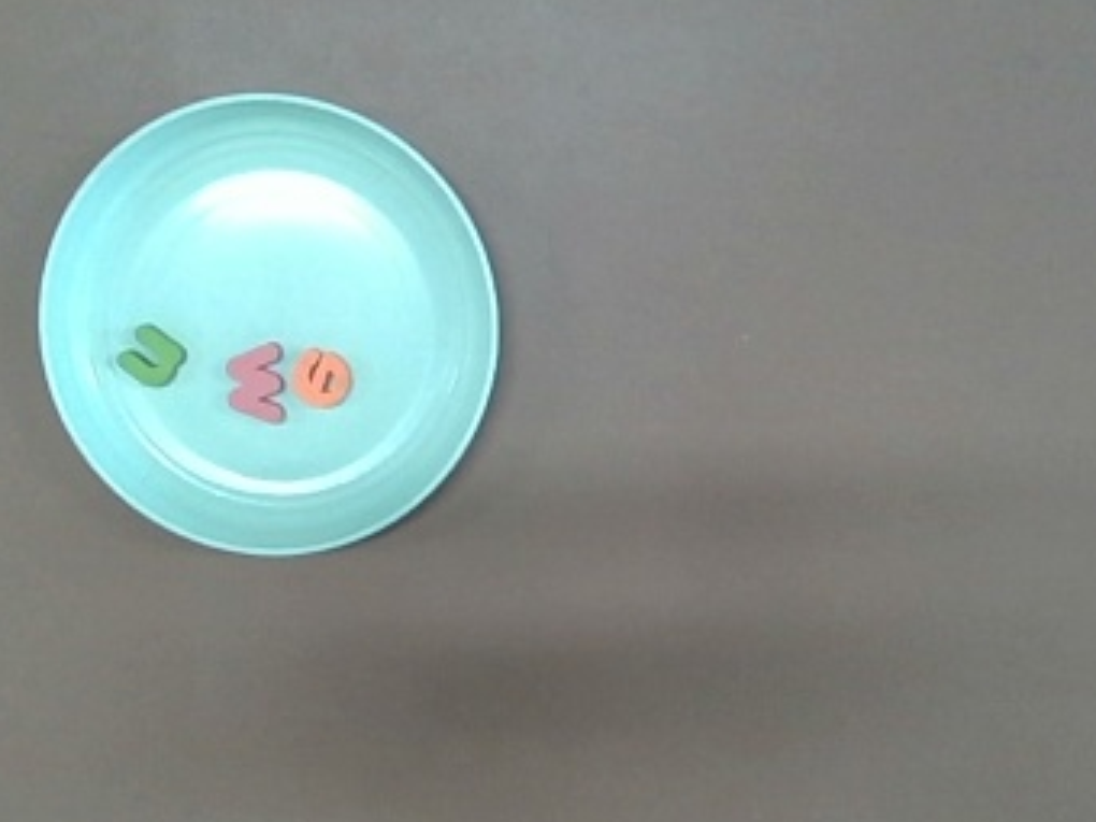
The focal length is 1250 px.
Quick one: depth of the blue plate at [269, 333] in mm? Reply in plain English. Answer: In this image, the depth of the blue plate at [269, 333] is roughly 557 mm.
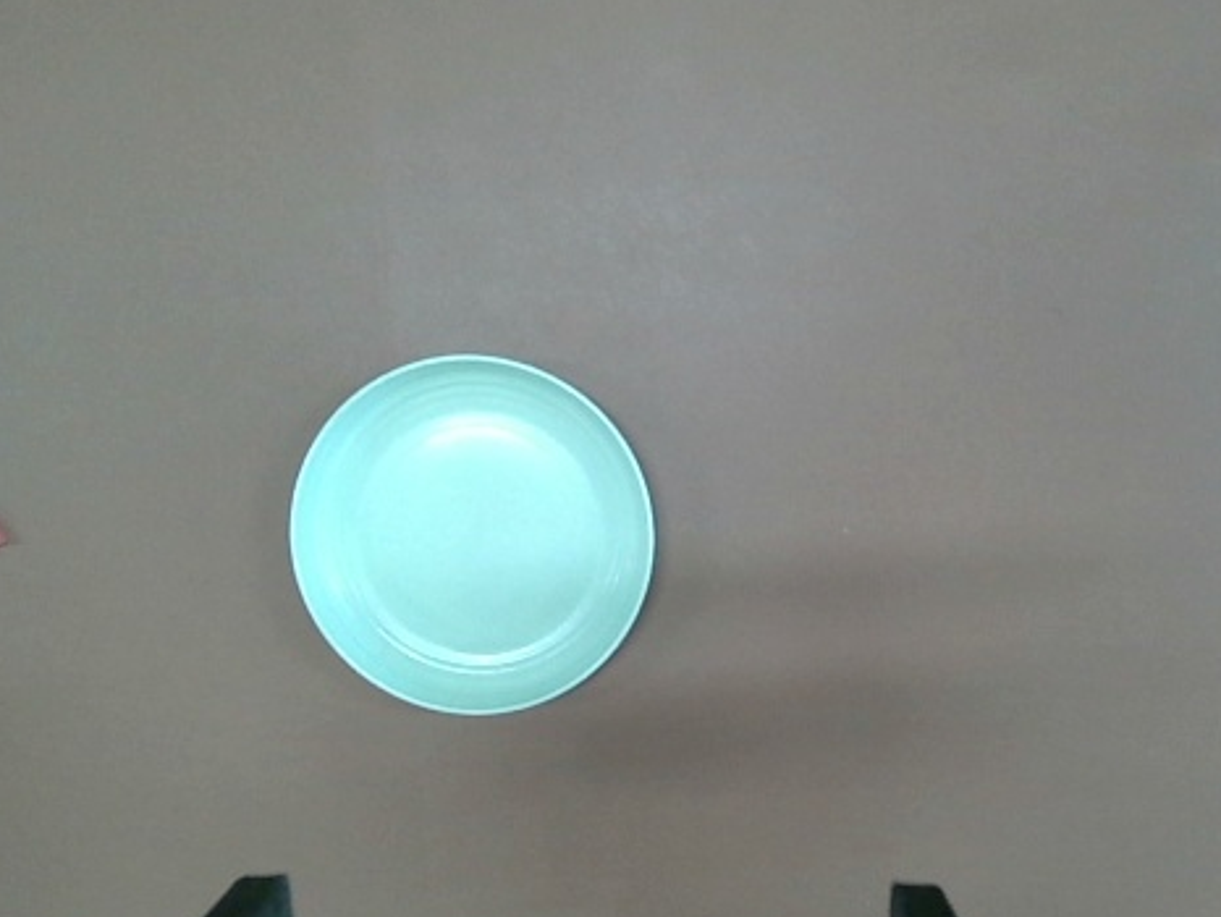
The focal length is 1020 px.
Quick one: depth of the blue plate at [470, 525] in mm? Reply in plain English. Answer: In this image, the depth of the blue plate at [470, 525] is roughly 573 mm.
